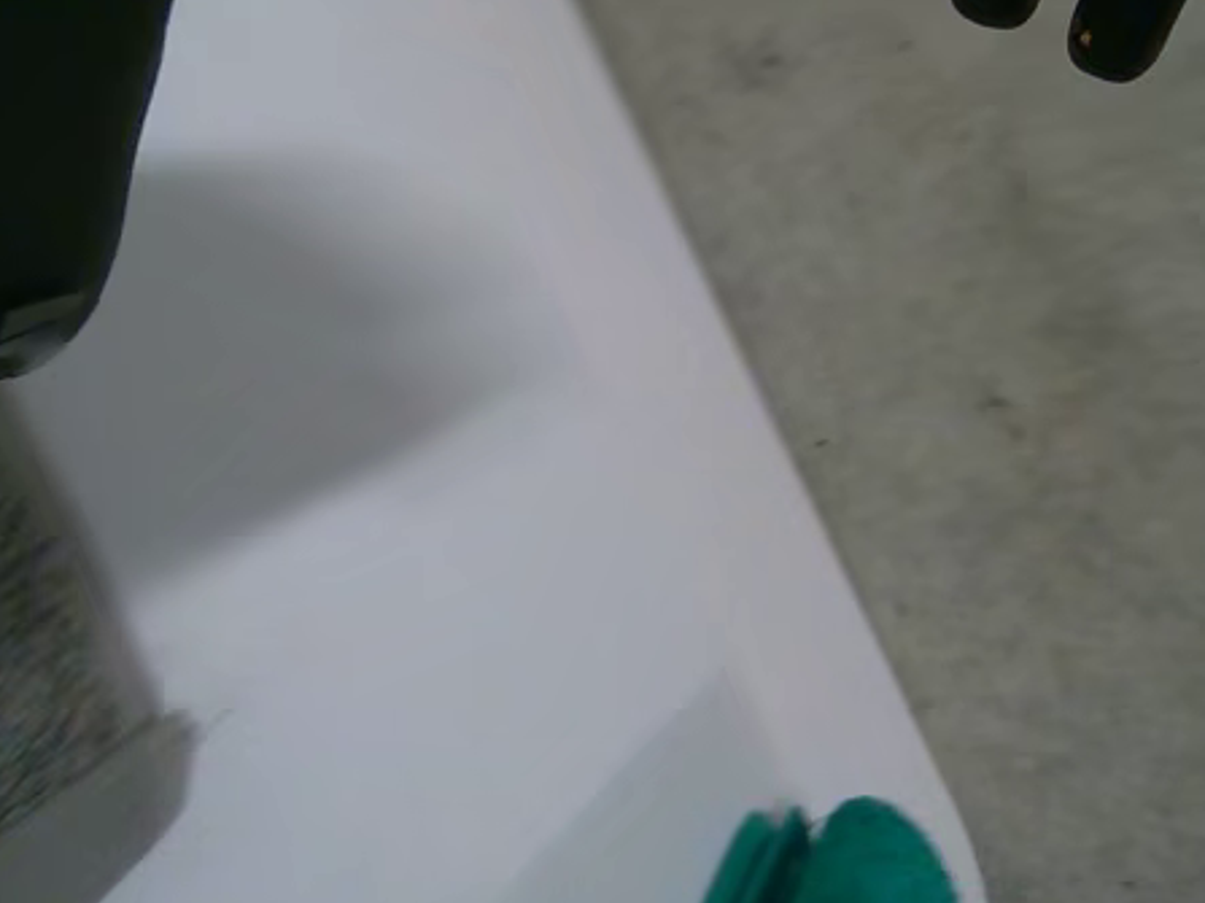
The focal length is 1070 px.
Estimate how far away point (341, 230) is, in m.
0.279
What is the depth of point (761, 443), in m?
0.525
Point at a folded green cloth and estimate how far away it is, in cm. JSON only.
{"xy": [831, 901], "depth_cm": 27.3}
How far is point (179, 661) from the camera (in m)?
0.184
